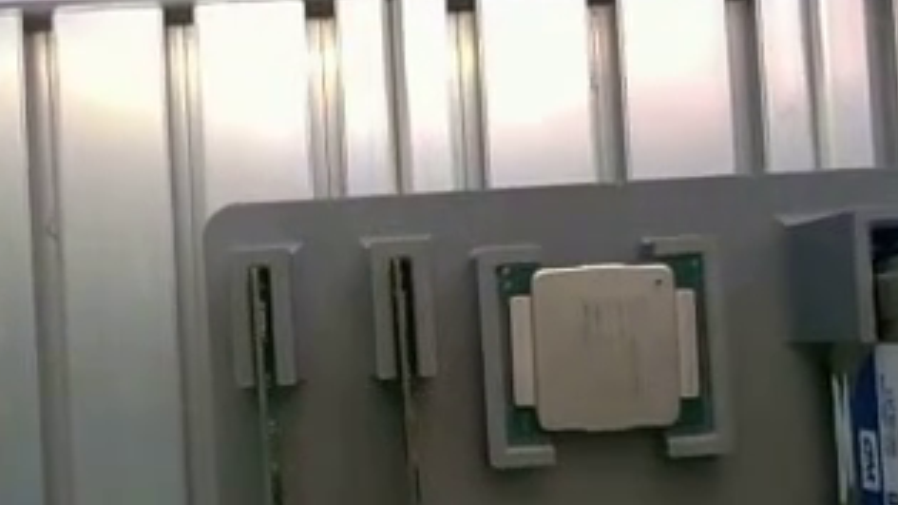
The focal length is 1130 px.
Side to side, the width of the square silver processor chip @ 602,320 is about 4 centimeters.
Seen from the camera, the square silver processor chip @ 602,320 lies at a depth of 29 centimeters.
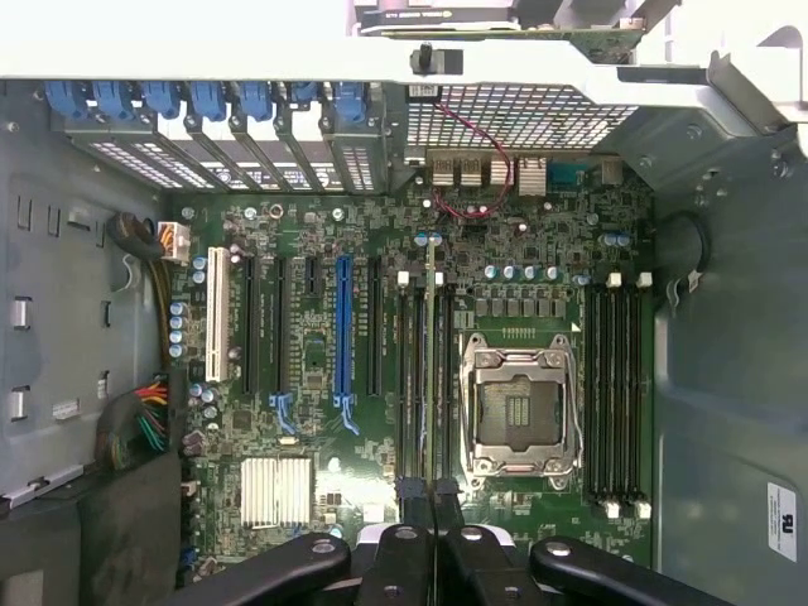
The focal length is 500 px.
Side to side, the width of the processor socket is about 8 centimeters.
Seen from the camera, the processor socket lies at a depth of 33 centimeters.
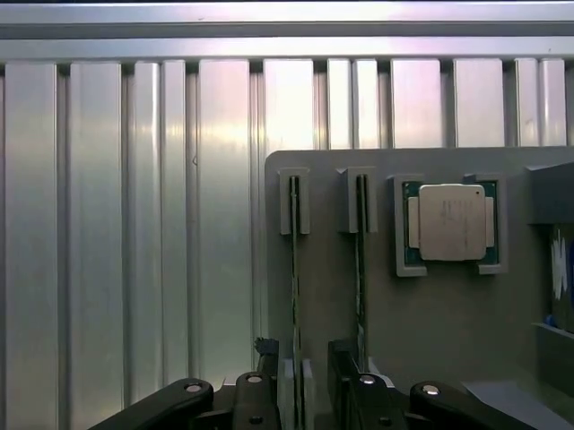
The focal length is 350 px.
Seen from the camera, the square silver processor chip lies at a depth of 20 centimeters.
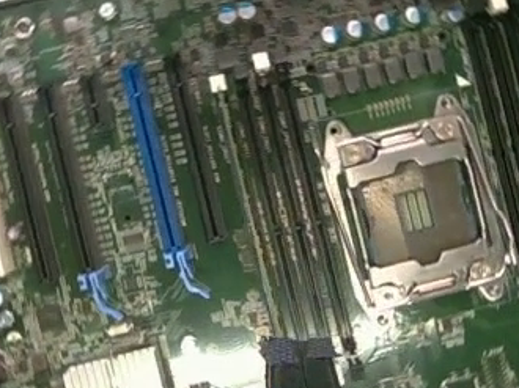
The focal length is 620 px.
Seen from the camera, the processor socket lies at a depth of 30 centimeters.
